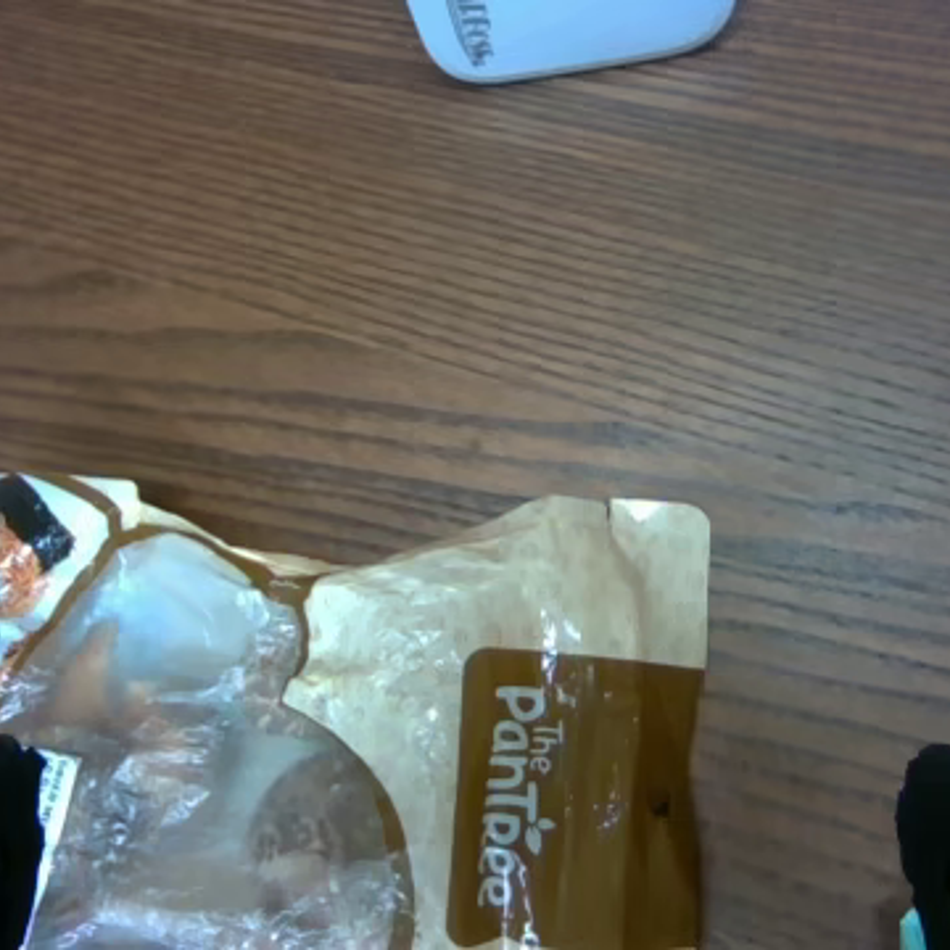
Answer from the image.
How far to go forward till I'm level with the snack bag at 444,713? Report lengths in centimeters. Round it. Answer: 9 centimeters
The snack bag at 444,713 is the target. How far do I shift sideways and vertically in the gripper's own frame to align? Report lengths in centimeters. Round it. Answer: left 1 centimeter, down 7 centimeters
